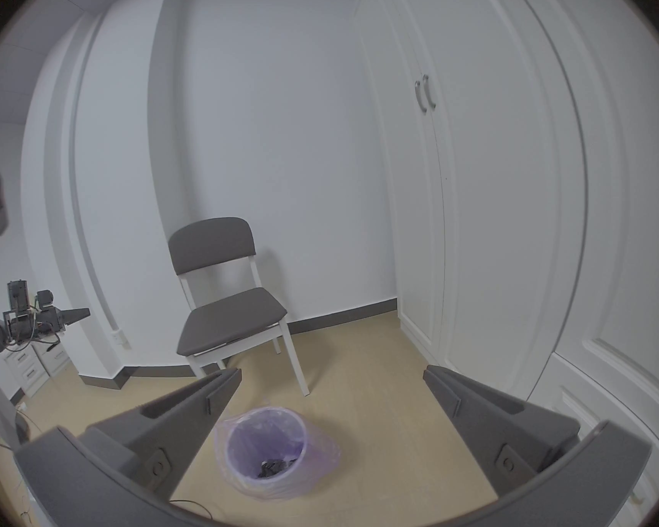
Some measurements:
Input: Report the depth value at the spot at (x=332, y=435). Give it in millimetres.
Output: 564 mm
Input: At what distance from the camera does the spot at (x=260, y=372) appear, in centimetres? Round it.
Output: 93 cm
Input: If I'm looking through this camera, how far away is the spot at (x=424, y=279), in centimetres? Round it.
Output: 75 cm
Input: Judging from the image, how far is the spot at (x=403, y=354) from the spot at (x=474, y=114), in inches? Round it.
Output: 39 in
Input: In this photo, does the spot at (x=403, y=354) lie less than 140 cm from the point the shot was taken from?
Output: yes
